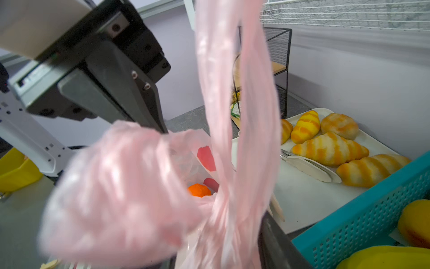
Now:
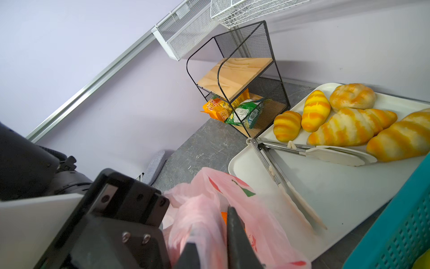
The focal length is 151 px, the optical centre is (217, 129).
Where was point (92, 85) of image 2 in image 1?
hidden
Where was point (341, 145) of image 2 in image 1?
[318, 161]
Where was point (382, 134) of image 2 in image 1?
[352, 162]
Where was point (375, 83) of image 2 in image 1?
[362, 122]
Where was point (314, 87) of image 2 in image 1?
[312, 108]
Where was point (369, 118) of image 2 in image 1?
[347, 146]
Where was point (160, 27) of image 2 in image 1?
out of view
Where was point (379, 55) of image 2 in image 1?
[373, 99]
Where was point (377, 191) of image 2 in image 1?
[332, 205]
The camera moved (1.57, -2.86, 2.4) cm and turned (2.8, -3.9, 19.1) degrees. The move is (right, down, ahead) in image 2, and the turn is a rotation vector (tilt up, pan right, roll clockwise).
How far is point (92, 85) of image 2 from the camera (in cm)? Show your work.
Same point in image 1: hidden, so can't triangulate
Depth by eye ≈ 53.0 cm
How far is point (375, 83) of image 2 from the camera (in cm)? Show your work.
Same point in image 1: (362, 122)
Lens distortion: small
Without the rotation = (362, 122) rotated by (-2.8, 3.9, -19.1) degrees = (372, 77)
Disparity in y = 77 − 83 = -6 px, too small to triangulate
Depth by eye ≈ 36.0 cm
